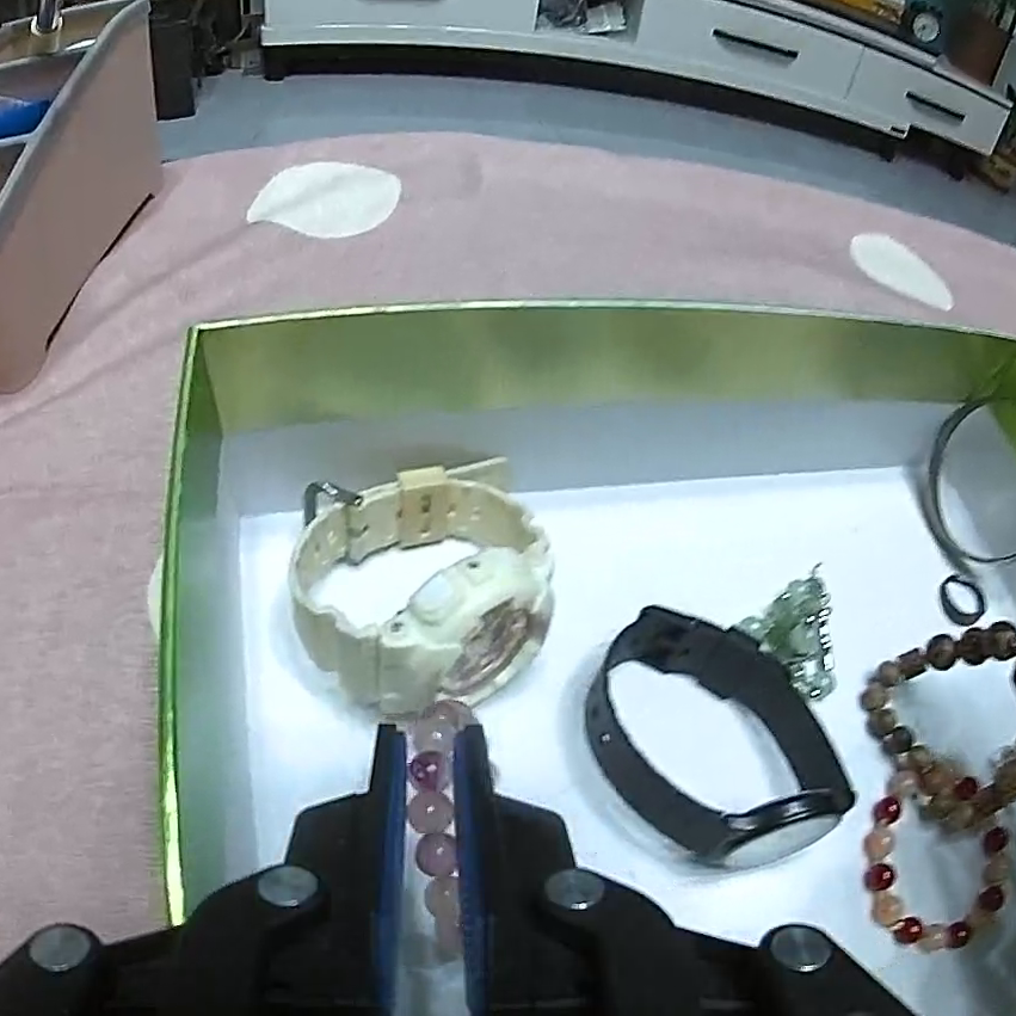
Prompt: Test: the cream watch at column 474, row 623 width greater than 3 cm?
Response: Yes.

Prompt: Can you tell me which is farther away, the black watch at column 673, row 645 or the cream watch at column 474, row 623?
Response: The black watch.

